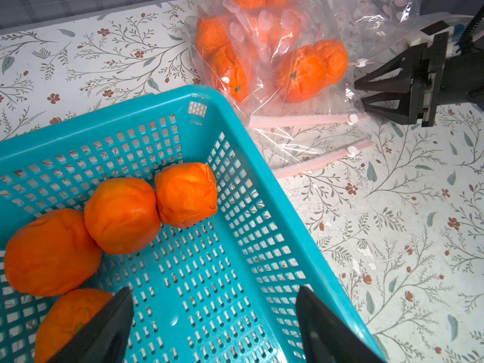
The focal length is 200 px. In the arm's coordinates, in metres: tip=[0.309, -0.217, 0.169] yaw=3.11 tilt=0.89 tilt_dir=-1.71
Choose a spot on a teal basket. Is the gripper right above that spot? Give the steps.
Teal basket: at (216, 279)
Spot straight below the gripper: (196, 284)
Error right in the picture ≈ 0.023 m
Error up in the picture ≈ 0.006 m
Picture right, in the arm's axes = (cos(yaw), sin(yaw)) = (cos(3.11), sin(3.11)) = (-1.000, 0.032)
Picture up, in the arm's axes = (-sin(yaw), cos(yaw)) = (-0.032, -1.000)
Move = error right × picture right + error up × picture up = 0.023 × (-1.000, 0.032) + 0.006 × (-0.032, -1.000) = (-0.023, -0.005) m
New position = tip + move = (0.309, -0.217) + (-0.023, -0.005) = (0.286, -0.222) m
Length of the move = √((-0.023)² + (-0.005)²) = 0.024 m
Lined up (within 0.02 m)? 0.024 ≥ 0.02, so no
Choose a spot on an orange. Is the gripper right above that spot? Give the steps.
Orange: at (53, 255)
Spot straight below the gripper: (196, 284)
Error right in the picture ≈ -0.121 m
Error up in the picture ≈ 0.023 m
Picture right, in the arm's axes = (cos(yaw), sin(yaw)) = (cos(3.11), sin(3.11)) = (-1.000, 0.032)
Picture up, in the arm's axes = (-sin(yaw), cos(yaw)) = (-0.032, -1.000)
Move = error right × picture right + error up × picture up = -0.121 × (-1.000, 0.032) + 0.023 × (-0.032, -1.000) = (0.120, -0.027) m
New position = tip + move = (0.309, -0.217) + (0.120, -0.027) = (0.429, -0.244) m
Length of the move = √(0.120² + (-0.027)²) = 0.123 m
Lined up (within 0.02 m)? 0.123 ≥ 0.02, so no
